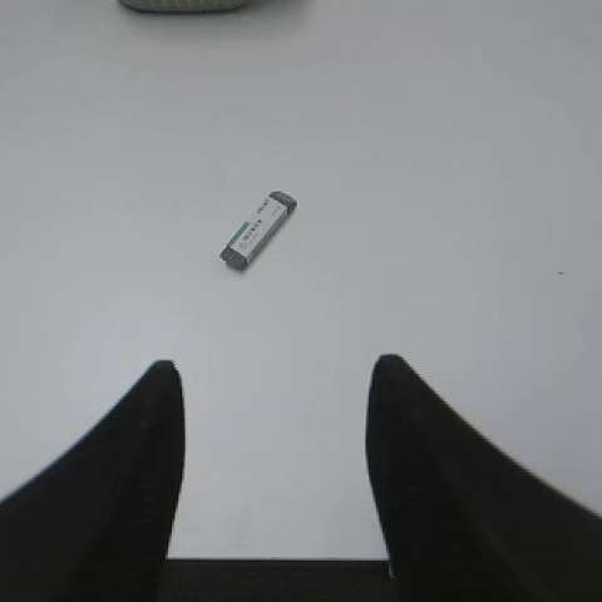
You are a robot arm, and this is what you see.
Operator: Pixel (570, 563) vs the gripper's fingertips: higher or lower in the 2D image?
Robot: Pixel (570, 563) is lower in the 2D image.
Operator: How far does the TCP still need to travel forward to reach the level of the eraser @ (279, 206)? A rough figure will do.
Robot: Still 273 millimeters.
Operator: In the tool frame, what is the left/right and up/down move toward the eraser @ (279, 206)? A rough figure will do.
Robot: Shift 6 millimeters to the right and 46 millimeters down.
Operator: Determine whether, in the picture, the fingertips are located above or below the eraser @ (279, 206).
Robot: The fingertips appear below the eraser @ (279, 206) in the picture.
